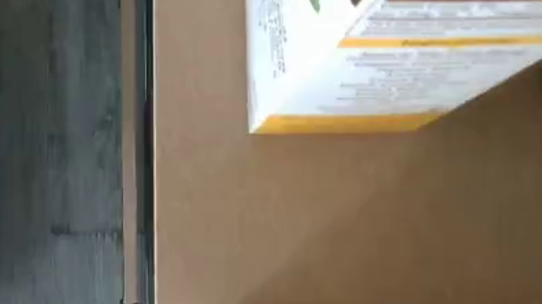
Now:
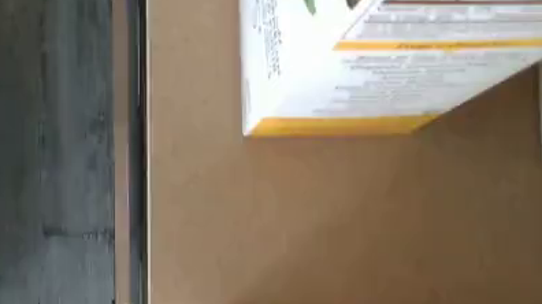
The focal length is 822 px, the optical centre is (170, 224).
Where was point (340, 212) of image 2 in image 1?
[346, 210]
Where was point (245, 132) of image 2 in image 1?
[251, 130]
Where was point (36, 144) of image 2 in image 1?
[44, 143]
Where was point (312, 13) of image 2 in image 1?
[317, 10]
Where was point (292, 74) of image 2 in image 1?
[297, 72]
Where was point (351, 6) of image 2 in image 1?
[354, 3]
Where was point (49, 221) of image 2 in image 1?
[58, 219]
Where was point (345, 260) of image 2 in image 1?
[351, 258]
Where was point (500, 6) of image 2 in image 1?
[503, 2]
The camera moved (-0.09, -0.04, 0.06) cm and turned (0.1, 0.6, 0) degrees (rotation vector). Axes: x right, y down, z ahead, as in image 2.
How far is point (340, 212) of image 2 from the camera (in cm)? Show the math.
Match in image 1: (346, 210)
Lens distortion: small
Without the rotation = (346, 210) rotated by (-0.1, -0.6, 0) degrees = (337, 211)
Parallax in x = 337 - 340 = -3 px, too small to triangulate
Depth by eye: about 25.4 cm
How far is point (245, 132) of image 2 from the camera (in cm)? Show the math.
Match in image 1: (251, 130)
Lens distortion: small
Without the rotation = (251, 130) rotated by (-0.1, -0.6, 0) degrees = (242, 132)
Parallax in x = 242 - 245 = -3 px, too small to triangulate
Depth by eye: about 25.1 cm
